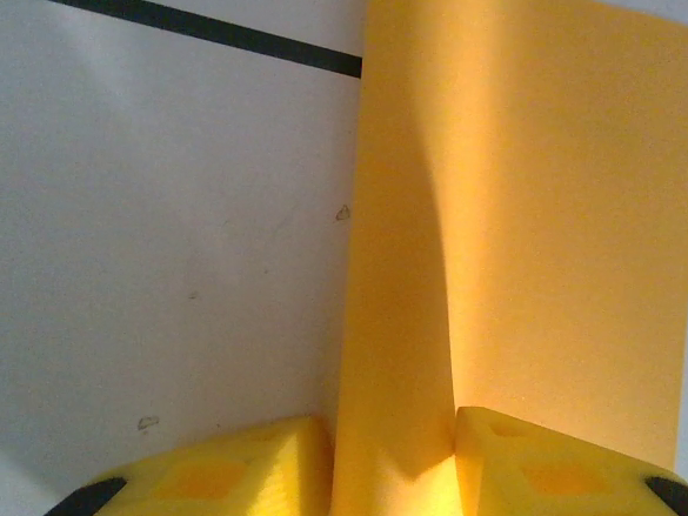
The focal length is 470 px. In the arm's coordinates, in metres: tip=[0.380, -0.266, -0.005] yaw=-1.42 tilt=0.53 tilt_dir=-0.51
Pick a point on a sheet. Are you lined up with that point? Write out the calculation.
Sheet: pixel (553, 233)
Where the gripper would land: (381, 428)
Offset right in the image ≈ 0.033 m
Offset up in the image ≈ 0.038 m
Image right, in the arm's axes = (cos(yaw), sin(yaw)) = (cos(-1.42), sin(-1.42)) = (0.150, -0.989)
Image up, in the arm's axes = (-sin(yaw), cos(yaw)) = (0.989, 0.150)
Move = offset right × image right + offset up × image up = 0.033 × (0.150, -0.989) + 0.038 × (0.989, 0.150) = (0.043, -0.027) m
New position = tip + move = (0.380, -0.266) + (0.043, -0.027) = (0.423, -0.293) m
Distance to move = √(0.043² + (-0.027)²) = 0.051 m
Lined up (within 0.02 m)? 0.051 ≥ 0.02, so no
